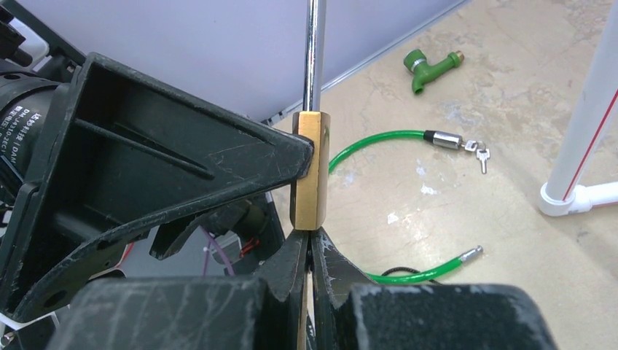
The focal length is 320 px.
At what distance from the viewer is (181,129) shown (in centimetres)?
11.6

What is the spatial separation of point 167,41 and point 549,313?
2.358 feet

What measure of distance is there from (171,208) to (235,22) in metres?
0.581

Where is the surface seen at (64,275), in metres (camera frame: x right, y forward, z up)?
(-0.092, 0.115, -0.035)

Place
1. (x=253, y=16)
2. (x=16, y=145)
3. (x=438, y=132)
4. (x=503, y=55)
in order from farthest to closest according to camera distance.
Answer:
(x=253, y=16) > (x=503, y=55) > (x=438, y=132) > (x=16, y=145)

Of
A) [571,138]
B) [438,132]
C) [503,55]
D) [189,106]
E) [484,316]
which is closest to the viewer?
[484,316]

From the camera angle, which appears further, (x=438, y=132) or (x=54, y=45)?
(x=438, y=132)

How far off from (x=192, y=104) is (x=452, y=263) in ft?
1.321

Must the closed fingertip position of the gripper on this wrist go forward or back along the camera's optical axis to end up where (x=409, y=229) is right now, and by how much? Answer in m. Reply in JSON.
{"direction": "forward", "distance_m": 0.327}

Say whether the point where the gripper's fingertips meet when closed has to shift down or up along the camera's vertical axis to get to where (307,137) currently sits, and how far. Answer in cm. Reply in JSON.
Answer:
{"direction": "up", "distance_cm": 4.2}

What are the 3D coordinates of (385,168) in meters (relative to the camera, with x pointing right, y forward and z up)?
(0.121, 0.541, 0.018)

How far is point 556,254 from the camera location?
0.382 metres

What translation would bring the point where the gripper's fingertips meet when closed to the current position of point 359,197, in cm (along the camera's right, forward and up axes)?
(7.8, 38.8, -0.5)

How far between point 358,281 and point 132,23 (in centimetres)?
64.3

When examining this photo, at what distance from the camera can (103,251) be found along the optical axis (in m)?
0.120

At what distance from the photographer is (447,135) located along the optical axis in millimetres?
495

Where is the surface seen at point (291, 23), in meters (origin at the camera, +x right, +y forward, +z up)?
(-0.046, 0.633, 0.313)

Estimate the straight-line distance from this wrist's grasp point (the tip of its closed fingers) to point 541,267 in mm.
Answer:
373

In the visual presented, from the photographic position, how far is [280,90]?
0.743m

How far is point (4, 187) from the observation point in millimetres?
147

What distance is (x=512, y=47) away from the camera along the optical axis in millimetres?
547

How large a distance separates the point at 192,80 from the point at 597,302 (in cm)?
73.2

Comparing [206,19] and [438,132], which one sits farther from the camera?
[206,19]

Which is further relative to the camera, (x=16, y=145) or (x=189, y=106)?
(x=16, y=145)

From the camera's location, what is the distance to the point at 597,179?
401mm

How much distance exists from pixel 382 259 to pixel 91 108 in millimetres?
429

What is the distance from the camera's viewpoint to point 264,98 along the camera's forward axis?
0.746 metres
